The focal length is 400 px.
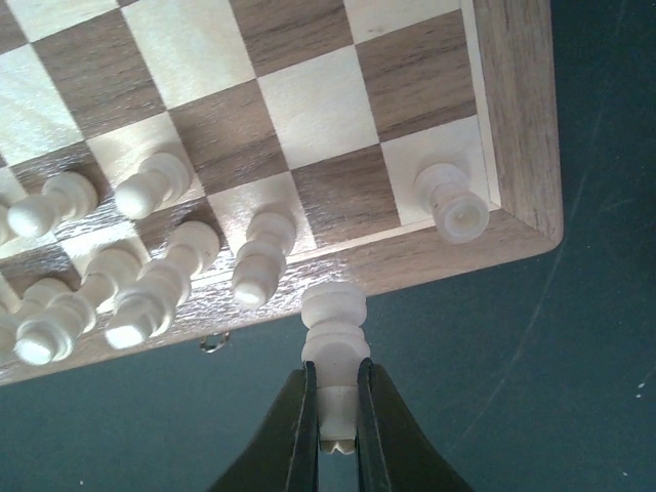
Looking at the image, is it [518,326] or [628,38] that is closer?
[628,38]

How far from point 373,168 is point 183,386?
0.155m

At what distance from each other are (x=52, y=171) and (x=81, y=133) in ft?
0.061

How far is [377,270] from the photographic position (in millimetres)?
148

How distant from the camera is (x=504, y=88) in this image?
0.390 ft

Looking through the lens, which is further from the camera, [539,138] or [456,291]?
[456,291]

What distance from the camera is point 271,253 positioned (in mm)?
117

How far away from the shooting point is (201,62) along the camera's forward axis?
0.390 feet

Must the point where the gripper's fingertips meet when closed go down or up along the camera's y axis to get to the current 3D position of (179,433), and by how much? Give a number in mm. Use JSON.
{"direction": "down", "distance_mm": 72}

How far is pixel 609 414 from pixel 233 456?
0.677 ft

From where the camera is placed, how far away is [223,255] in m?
0.148

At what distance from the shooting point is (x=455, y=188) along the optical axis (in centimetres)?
11.2

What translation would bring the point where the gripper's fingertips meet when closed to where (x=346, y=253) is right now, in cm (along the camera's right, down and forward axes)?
(0.6, -3.1, 5.0)

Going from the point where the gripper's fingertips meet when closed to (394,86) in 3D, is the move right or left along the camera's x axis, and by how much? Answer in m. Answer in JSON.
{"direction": "right", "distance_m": 0.018}

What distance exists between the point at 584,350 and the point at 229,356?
0.172 metres

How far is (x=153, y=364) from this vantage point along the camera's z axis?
0.204 m

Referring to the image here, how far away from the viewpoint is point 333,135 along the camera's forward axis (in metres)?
0.127

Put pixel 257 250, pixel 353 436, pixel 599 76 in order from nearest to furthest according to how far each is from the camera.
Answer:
pixel 353 436
pixel 257 250
pixel 599 76

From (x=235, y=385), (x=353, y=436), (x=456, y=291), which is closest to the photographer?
(x=353, y=436)

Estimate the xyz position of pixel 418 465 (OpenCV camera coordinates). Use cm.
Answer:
(1.3, 2.9, 5.3)

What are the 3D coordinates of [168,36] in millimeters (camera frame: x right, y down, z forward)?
(-45, -62, 116)

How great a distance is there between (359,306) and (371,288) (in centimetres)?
4.9

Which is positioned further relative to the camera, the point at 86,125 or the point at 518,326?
the point at 518,326

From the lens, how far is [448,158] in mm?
129

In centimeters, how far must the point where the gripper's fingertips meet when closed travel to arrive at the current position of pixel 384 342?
10.1

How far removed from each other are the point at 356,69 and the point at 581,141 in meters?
0.093

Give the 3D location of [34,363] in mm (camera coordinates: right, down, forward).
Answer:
(-81, 32, 111)
